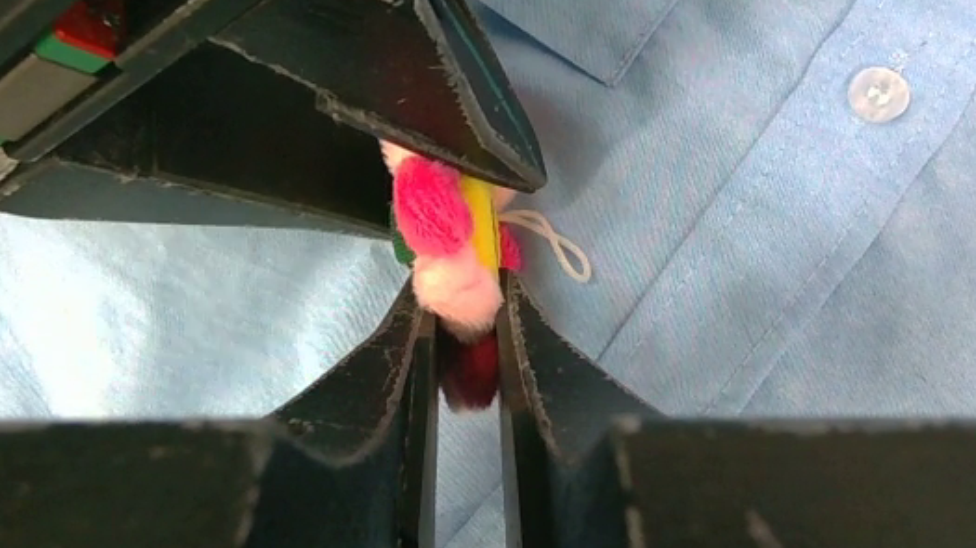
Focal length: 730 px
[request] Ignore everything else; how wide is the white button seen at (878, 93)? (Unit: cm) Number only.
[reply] 1.2
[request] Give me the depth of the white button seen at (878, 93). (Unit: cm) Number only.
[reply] 14.5
